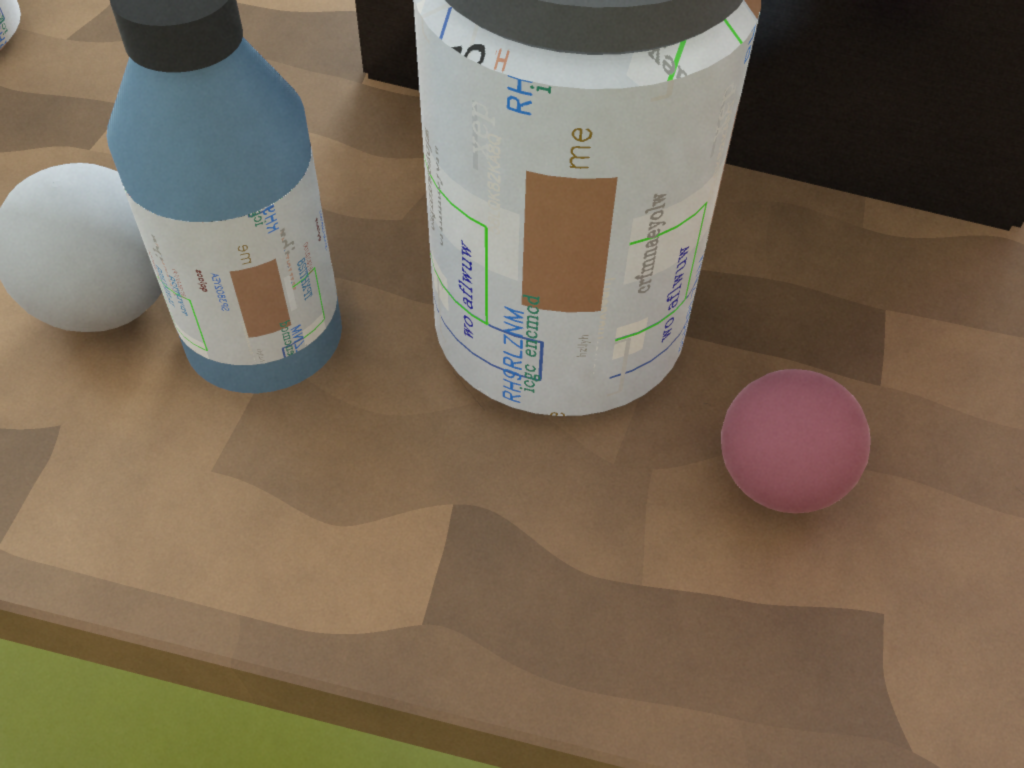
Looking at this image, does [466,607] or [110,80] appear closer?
[466,607]

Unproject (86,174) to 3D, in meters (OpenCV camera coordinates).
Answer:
(-0.135, -0.067, 0.320)

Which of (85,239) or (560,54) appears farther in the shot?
(85,239)

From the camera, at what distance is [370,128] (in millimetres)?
422

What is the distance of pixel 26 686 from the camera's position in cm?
103.0

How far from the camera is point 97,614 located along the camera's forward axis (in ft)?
0.94

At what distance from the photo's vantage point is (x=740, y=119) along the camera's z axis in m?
0.39

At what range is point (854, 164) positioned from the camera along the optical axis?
39.1cm

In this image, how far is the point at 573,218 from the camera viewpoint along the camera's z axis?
0.26 meters

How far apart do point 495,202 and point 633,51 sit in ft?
0.18

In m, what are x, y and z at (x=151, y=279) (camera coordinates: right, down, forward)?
(-0.118, -0.034, 0.330)

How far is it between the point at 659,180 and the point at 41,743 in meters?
0.98

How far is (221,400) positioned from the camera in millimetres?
333

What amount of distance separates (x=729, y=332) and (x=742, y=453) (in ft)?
0.25

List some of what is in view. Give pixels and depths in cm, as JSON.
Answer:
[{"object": "bottle", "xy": [224, 195], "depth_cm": 26.9}]

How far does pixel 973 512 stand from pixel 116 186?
0.945 feet

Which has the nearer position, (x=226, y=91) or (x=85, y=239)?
(x=226, y=91)

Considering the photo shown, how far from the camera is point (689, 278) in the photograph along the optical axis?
301 millimetres
